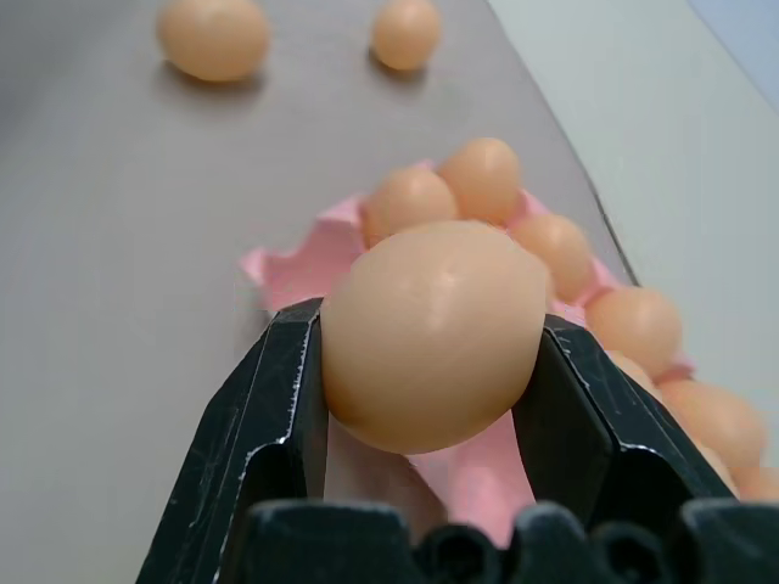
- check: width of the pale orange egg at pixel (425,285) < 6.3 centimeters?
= yes
